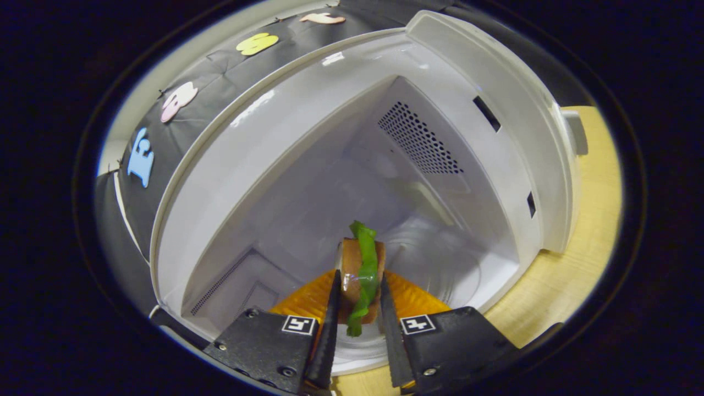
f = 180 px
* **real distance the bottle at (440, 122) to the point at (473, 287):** bottle not found
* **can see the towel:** no
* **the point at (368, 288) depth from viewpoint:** 0.112 m
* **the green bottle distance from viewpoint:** not found
